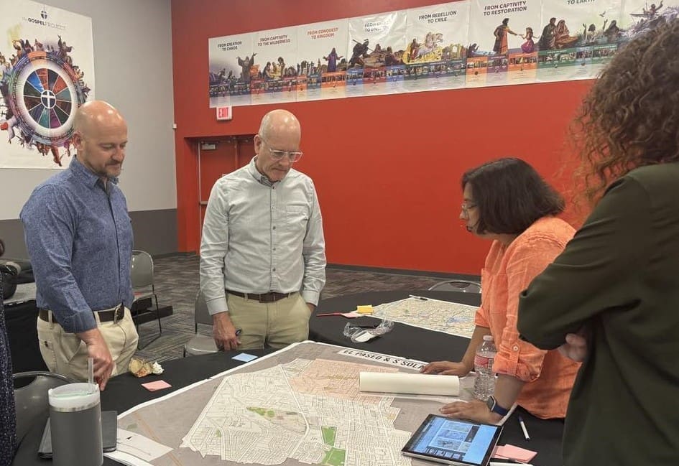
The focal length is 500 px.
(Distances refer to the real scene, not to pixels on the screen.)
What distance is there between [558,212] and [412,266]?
16.6 feet

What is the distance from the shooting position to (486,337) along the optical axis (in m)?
1.55

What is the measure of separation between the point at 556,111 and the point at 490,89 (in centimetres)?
77

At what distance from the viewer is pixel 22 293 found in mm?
3043

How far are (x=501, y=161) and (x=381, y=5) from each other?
18.2ft

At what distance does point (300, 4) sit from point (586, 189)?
6.69m

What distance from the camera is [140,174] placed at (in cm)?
748

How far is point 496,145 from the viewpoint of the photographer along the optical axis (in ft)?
19.1

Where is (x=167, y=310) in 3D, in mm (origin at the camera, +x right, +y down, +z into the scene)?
(-1533, 690, 4469)

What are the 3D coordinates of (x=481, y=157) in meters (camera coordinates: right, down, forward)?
(1.67, -0.89, 5.91)

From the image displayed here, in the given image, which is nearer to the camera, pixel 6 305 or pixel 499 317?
pixel 499 317

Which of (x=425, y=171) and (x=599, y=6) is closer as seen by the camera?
(x=599, y=6)

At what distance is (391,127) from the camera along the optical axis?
20.9 ft

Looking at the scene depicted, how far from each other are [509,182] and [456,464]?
2.39 feet

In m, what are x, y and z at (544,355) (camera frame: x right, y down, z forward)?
(0.53, 0.32, 1.30)

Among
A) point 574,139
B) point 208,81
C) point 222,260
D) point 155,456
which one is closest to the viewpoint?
point 574,139

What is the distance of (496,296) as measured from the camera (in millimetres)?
1424

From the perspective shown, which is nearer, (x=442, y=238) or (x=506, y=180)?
(x=506, y=180)

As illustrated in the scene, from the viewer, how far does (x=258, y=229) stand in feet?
7.38

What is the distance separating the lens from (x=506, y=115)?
18.8ft

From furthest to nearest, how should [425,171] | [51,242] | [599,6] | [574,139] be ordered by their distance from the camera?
1. [425,171]
2. [599,6]
3. [51,242]
4. [574,139]

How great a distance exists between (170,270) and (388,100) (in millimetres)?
3734

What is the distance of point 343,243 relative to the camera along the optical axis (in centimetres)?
685
